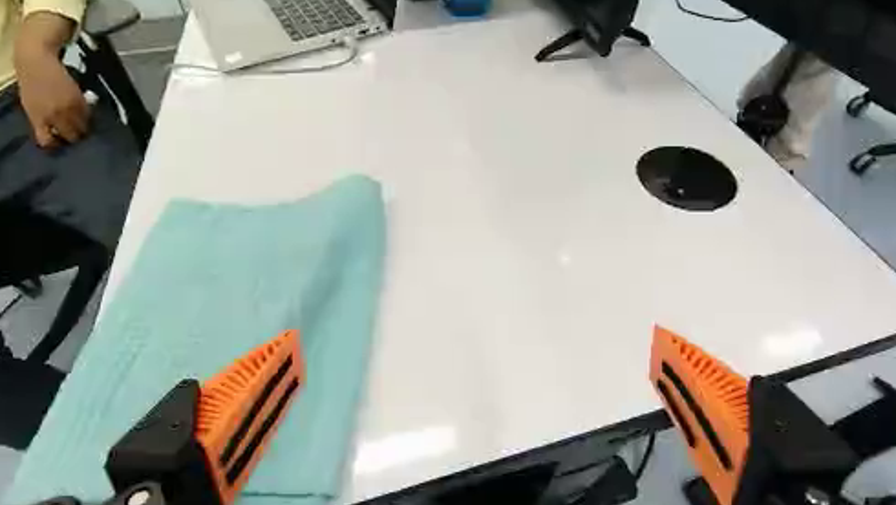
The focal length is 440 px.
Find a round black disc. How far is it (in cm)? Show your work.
Position in the image: (686, 180)
Edge pixels: (637, 166), (736, 191)
Apparent size = sqrt((736 - 637)^2 + (191 - 166)^2) = 102 px
True size ≈ 9.0 cm
Depth = focal length * true size / apparent size = 440 * 9.0 / 102 = 38.8 cm
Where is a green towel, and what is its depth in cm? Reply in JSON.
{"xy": [224, 277], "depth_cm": 31.6}
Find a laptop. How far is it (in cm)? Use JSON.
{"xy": [284, 8], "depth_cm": 62.5}
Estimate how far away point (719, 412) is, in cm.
12.8
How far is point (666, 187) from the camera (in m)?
0.40
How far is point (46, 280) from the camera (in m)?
1.27
